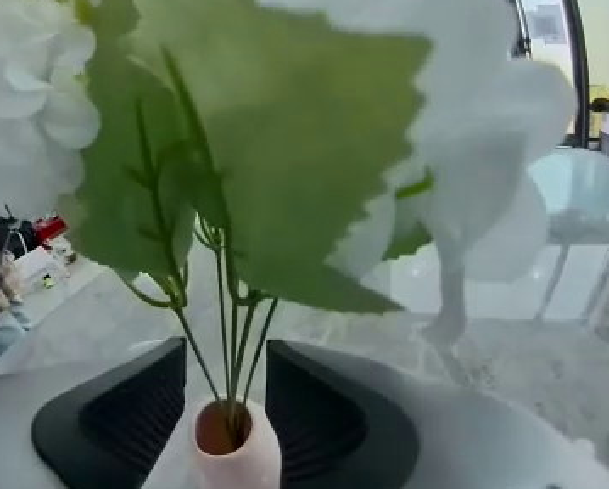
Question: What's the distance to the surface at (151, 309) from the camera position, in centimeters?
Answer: 36.6cm.

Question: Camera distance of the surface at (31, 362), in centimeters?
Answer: 26.2cm.

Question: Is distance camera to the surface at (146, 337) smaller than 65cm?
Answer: Yes.

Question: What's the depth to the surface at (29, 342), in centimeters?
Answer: 30.3cm.

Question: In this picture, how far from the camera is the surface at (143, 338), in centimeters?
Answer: 31.2cm.

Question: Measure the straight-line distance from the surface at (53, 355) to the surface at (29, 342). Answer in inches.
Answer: 4.6in.

